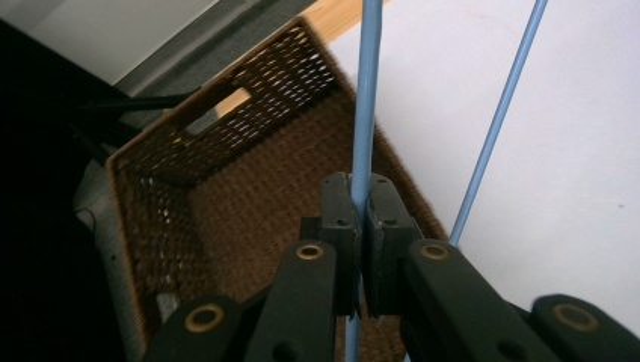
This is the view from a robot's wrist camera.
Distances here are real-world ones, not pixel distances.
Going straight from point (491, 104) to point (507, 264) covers 16.0 cm.
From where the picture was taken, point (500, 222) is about 30.7 cm away.
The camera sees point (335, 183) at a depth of 10.7 cm.
